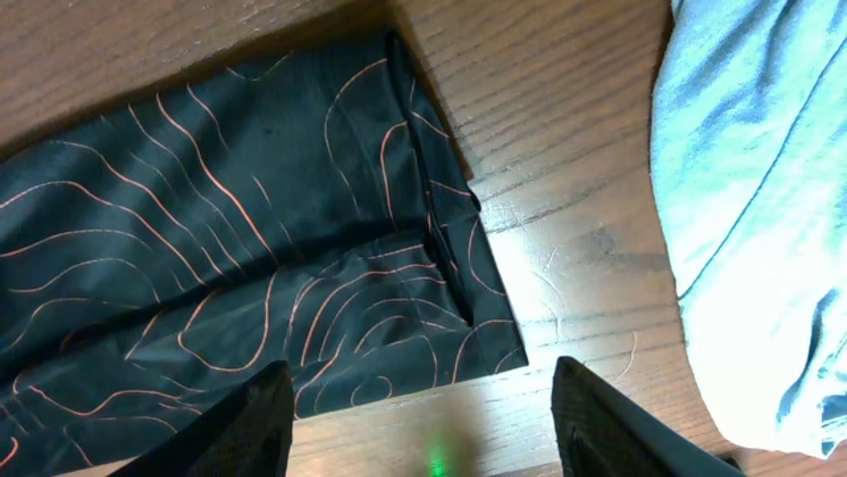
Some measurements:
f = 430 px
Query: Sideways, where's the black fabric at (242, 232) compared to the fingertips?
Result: left 7.3 centimetres
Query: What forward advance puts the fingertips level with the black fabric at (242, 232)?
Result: approx. 8.9 centimetres
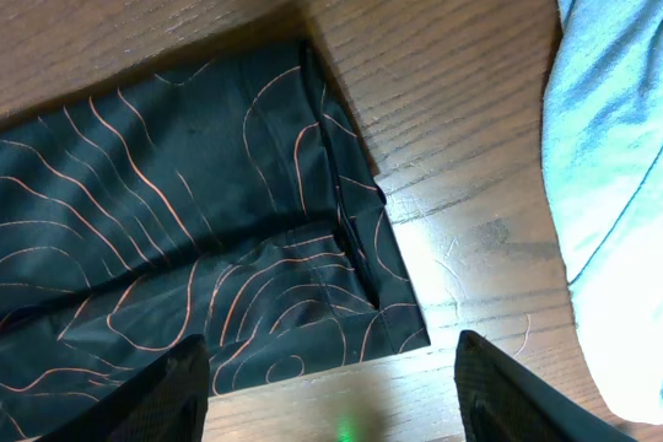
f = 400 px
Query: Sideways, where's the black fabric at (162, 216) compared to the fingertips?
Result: left 7.4 centimetres
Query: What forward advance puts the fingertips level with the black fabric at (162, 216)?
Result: approx. 8.8 centimetres
